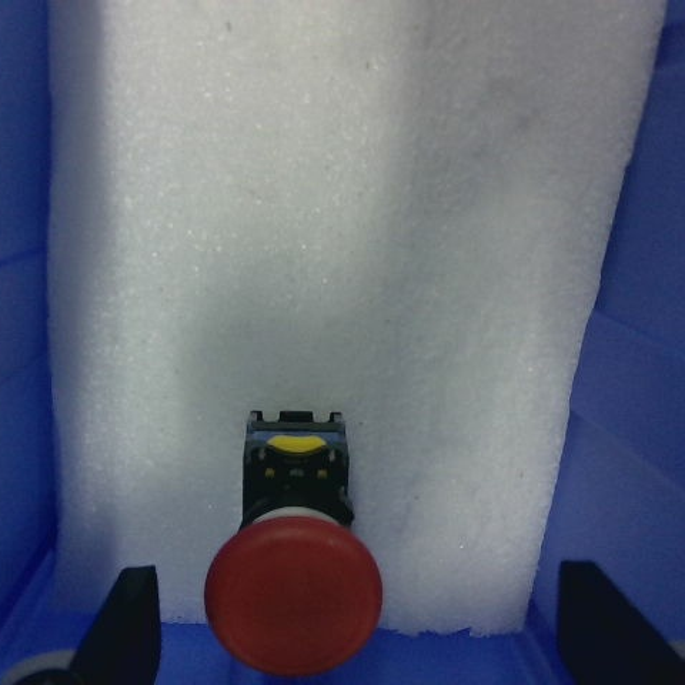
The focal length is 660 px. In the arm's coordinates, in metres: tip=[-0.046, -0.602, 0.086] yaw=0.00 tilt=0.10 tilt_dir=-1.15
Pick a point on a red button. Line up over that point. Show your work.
Red button: at (293, 584)
Where the gripper would land: (353, 582)
Gap right in the picture ≈ -0.015 m
Gap up in the picture ≈ 0.012 m
Picture right, in the arm's axes = (cos(yaw), sin(yaw)) = (cos(0.00), sin(0.00)) = (1.000, 0.000)
Picture up, in the arm's axes = (-sin(yaw), cos(yaw)) = (0.000, 1.000)
Move = gap right × picture right + gap up × picture up = -0.015 × (1.000, 0.000) + 0.012 × (0.000, 1.000) = (-0.015, 0.012) m
Target = tip + move = (-0.046, -0.602) + (-0.015, 0.012) = (-0.061, -0.590) m
Length of the move = √((-0.015)² + 0.012²) = 0.019 m
Lined up already (within 0.02 m)? 0.019 < 0.02, so yes
